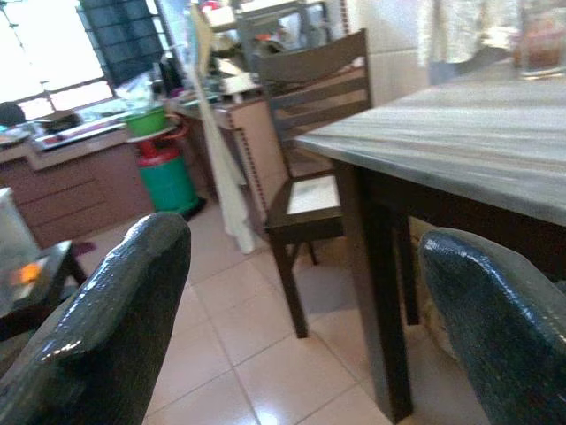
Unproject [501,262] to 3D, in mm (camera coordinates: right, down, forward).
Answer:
(42, 10, 70)

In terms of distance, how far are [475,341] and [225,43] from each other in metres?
1.306

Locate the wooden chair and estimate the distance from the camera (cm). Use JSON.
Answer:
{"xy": [280, 218], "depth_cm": 95.8}

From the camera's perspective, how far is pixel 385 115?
0.564 meters

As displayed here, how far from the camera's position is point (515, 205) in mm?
273

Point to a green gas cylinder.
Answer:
(164, 169)

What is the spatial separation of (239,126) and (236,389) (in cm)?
80.3

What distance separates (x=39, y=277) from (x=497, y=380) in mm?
1215

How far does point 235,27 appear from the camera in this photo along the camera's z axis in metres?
1.153

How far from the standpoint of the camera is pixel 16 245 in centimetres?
105.4

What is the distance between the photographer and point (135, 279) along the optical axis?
0.068 metres

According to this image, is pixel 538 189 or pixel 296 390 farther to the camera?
pixel 296 390

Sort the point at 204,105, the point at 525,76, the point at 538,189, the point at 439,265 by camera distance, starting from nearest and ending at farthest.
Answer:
the point at 439,265, the point at 538,189, the point at 525,76, the point at 204,105

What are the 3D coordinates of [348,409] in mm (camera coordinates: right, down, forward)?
(149, 478, 858)

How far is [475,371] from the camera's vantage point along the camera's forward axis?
3.00 inches

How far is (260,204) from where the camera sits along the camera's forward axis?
1.325 meters

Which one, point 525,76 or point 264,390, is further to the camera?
point 264,390

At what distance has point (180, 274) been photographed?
0.094 metres

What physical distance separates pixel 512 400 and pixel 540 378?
0.035 ft
